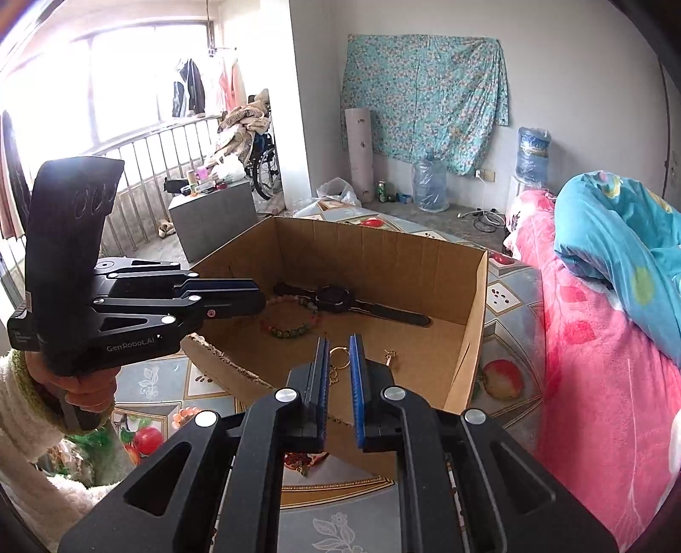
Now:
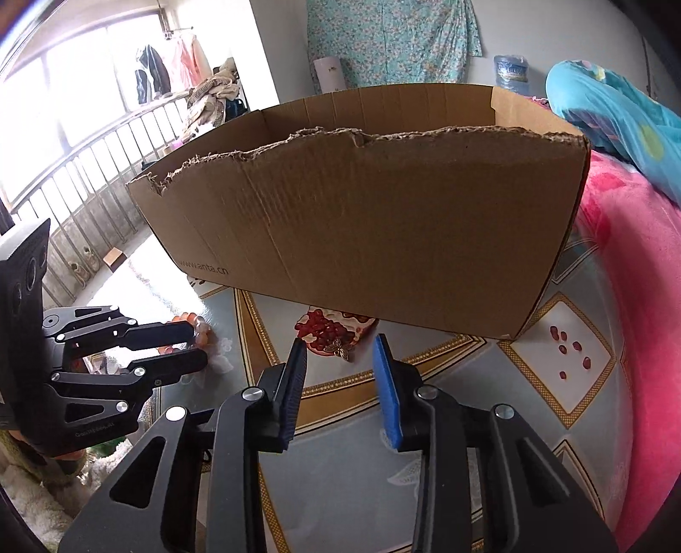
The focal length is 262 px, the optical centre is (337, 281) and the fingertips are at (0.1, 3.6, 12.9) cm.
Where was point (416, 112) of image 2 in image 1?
[409, 267]
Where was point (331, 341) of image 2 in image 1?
[296, 461]
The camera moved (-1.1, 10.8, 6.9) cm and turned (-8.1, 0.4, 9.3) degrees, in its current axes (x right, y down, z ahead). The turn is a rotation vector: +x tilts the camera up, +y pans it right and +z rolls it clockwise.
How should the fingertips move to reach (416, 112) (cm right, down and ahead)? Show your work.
Match in image 1: (409, 267)
Lens distortion: too large to triangulate
Estimated depth ≈ 23.8 cm
Right of the camera ≈ 8.8 cm
Down from the camera ≈ -18.8 cm
From the fingertips = (right, down, depth) - fingertips = (8.8, -18.8, 23.8) - (0.1, 3.6, 12.9) = (8.7, -22.4, 10.9) cm
Between the fingers? no
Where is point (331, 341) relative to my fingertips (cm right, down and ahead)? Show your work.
Match in image 1: (296, 461)
Lens distortion: too large to triangulate
Estimated depth ≈ 15.6 cm
Right of the camera = (x - centre x) · depth / focal length = (331 - 337) · 15.6 / 262 = -0.4 cm
Down from the camera = (y - centre y) · depth / focal length = (341 - 281) · 15.6 / 262 = 3.6 cm
From the fingertips = (right, down, depth) - fingertips = (-0.4, 3.6, 15.6) - (0.1, 3.6, 12.9) = (-0.5, 0.0, 2.7) cm
Between the fingers? no
